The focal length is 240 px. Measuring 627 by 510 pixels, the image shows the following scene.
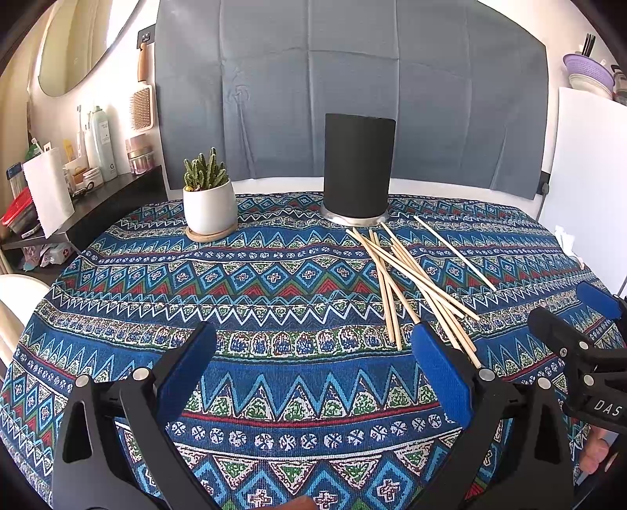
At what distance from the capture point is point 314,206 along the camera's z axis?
421mm

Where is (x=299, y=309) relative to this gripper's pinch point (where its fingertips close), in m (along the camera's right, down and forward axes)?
(-0.012, 0.015, 0.087)

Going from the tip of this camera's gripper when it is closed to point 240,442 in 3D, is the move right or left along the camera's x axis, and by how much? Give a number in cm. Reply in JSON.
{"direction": "left", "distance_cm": 4.5}

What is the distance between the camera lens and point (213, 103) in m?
0.443

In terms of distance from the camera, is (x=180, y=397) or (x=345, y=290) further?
(x=345, y=290)

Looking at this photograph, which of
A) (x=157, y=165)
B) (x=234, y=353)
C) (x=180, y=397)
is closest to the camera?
(x=180, y=397)

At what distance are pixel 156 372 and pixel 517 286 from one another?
36.9cm

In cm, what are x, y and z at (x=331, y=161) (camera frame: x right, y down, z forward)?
(2.8, -13.8, 33.4)

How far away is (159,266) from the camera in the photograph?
263mm

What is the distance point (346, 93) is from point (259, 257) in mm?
417

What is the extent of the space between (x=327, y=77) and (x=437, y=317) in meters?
0.506

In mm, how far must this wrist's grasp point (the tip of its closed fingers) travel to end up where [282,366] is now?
64

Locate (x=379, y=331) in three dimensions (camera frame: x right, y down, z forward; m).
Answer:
(0.057, 0.065, 0.195)

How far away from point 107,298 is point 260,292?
198 millimetres

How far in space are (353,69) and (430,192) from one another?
36.8 centimetres

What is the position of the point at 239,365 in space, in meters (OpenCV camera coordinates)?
(-0.056, 0.084, 0.165)

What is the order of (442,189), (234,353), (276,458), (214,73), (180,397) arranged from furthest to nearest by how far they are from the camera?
1. (442,189)
2. (214,73)
3. (234,353)
4. (276,458)
5. (180,397)

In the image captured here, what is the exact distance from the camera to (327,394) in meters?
0.149

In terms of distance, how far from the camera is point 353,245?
0.312m

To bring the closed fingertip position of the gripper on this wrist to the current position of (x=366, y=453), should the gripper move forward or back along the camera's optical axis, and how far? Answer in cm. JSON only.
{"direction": "back", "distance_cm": 2.1}

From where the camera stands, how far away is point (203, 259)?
277 mm

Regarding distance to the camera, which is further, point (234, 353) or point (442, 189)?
point (442, 189)

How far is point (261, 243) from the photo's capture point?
1.016ft

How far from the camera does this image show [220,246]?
0.299 m

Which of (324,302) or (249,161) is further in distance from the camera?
(249,161)

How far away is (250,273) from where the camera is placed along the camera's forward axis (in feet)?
0.857

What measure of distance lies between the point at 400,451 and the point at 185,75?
0.713 metres
